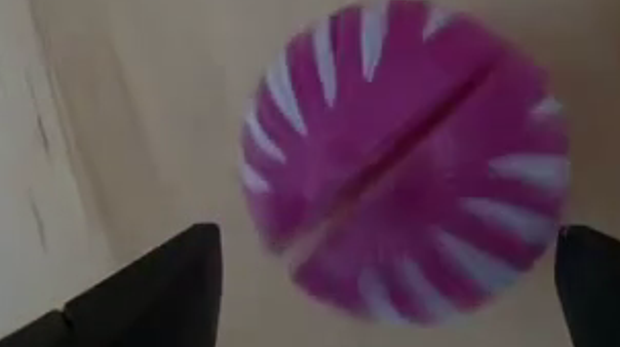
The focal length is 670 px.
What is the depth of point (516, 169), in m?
0.096
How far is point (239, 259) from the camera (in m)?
0.154
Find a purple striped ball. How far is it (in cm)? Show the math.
Pixel: (409, 167)
Endpoints: (243, 161), (567, 161)
Span in pixels = 567 - 243 = 324 px
True span ≈ 5.0 cm
Distance = focal length · true span / span in pixels = 670 · 5.0 / 324 = 10.3 cm
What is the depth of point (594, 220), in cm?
12.5
